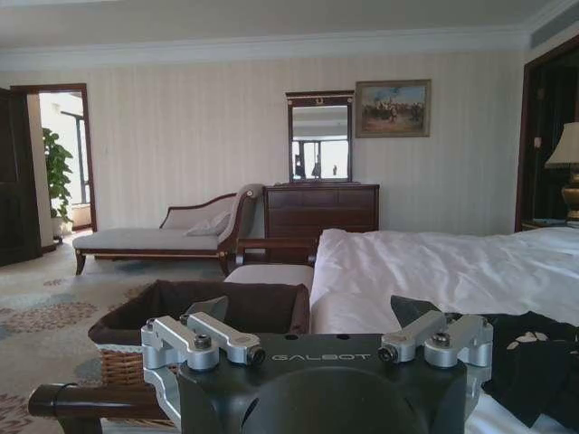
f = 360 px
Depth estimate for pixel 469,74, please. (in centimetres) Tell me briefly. The range from the camera to pixel 469,74 is 367.1 centimetres.
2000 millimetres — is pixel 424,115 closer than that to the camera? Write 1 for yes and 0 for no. 0
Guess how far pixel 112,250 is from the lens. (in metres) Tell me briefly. Along the camera's viewing axis, pixel 112,250 is 3.374 metres out.
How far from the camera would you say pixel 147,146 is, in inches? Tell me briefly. The distance between the lens and pixel 147,146 is 155.0 inches.
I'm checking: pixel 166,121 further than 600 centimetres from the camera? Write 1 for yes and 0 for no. 0
